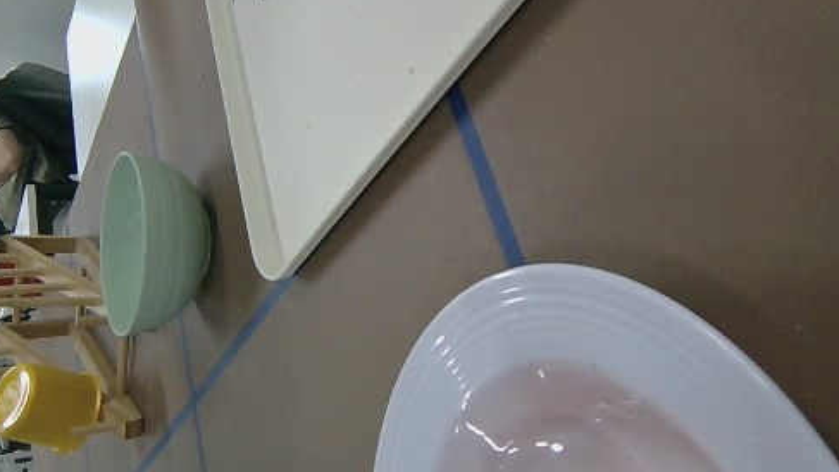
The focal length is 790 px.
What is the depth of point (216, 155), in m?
0.58
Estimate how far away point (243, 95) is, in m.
0.53
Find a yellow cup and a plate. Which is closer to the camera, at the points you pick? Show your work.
Yellow cup: at (38, 400), depth ≈ 69.7 cm
Plate: at (559, 369), depth ≈ 24.7 cm
Comparison: 24.7 < 69.7
Closer to the camera: plate
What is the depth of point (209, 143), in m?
0.60
